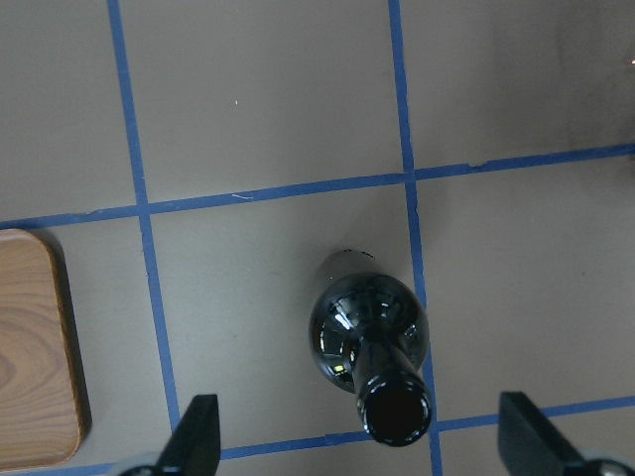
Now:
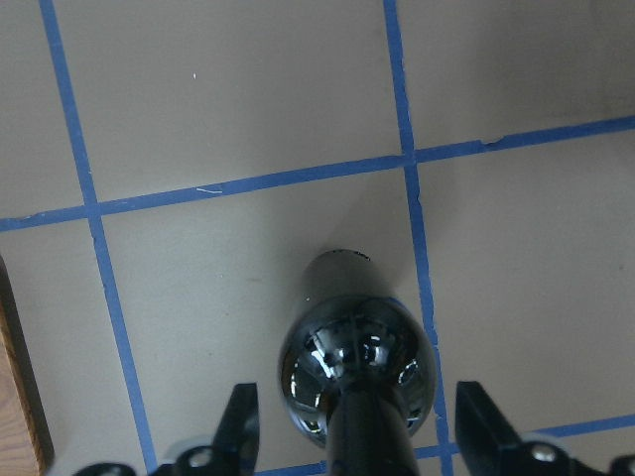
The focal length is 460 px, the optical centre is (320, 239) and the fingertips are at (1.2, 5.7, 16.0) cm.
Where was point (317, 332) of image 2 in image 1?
[339, 300]
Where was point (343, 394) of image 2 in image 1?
[361, 338]
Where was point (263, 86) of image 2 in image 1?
[291, 113]
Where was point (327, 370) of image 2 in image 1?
[347, 324]
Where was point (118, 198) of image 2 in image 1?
[166, 200]
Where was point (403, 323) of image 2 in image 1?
[406, 295]
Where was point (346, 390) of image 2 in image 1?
[362, 334]
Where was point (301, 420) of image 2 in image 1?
[328, 368]
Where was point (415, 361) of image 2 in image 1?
[414, 325]
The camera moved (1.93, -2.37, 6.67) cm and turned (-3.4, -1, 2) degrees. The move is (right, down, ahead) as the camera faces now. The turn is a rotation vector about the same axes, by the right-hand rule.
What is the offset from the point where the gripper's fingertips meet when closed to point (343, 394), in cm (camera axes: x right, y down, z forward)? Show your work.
Same point in image 1: (361, 338)
Lens distortion: small
With the camera's turn undone = (361, 338) rotated by (3.4, 1, -2) degrees = (372, 308)
Shift in y = 308 - 394 = -86 px
Pixels from centre = 308 - 239 = 69 px
Depth = (focal length · move down - pixels from centre · move ahead) / shift = (460 · (-2.37) - 69 · 6.67) / (-86) = (-1090.2 - 460.23) / (-86) = -1550.43 / (-86) = 18.0 cm
Right of the camera = (x - centre x) · depth / focal length = (343 - 320) · 18.0 / 460 = 0.9 cm
Down from the camera = (y - centre y) · depth / focal length = (394 - 239) · 18.0 / 460 = 6.1 cm
From the fingertips = (right, down, depth) - fingertips = (0.9, 6.1, 18.0) - (1.2, 5.7, 16.0) = (-0.3, 0.4, 2.0) cm
Between the fingers? no
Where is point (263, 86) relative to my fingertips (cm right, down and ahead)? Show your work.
Same point in image 1: (291, 113)
Lens distortion: small
With the camera's turn undone = (291, 113) rotated by (3.4, 1, -2) degrees = (294, 84)
Shift in x = 294 - 263 = 31 px
Pixels from centre = 294 - 320 = -26 px
Depth = (focal length · move right - pixels from centre · move ahead) / shift = (460 · 1.93 - (-26) · 6.67) / 31 = (887.8 - (-173.42)) / 31 = 1061.22 / 31 = 34.2 cm
Right of the camera = (x - centre x) · depth / focal length = (263 - 320) · 34.2 / 460 = -4.2 cm
Down from the camera = (y - centre y) · depth / focal length = (86 - 239) · 34.2 / 460 = -11.4 cm
From the fingertips = (right, down, depth) - fingertips = (-4.2, -11.4, 34.2) - (1.2, 5.7, 16.0) = (-5.4, -17.1, 18.2) cm
Between the fingers? no
